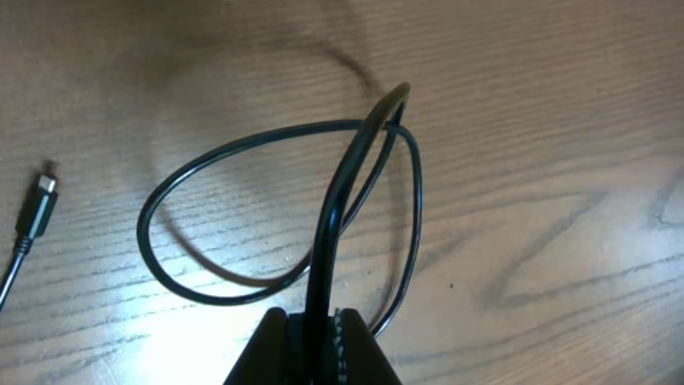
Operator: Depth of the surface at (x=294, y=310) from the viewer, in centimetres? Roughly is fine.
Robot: about 25 centimetres
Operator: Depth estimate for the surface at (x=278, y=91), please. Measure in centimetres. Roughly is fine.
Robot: about 22 centimetres
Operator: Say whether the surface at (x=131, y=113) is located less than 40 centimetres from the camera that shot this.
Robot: yes
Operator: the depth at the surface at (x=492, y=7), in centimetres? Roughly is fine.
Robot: about 26 centimetres
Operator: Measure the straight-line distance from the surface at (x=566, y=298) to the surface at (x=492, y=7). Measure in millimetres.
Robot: about 196 millimetres
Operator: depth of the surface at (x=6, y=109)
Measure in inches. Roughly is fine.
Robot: about 7 inches
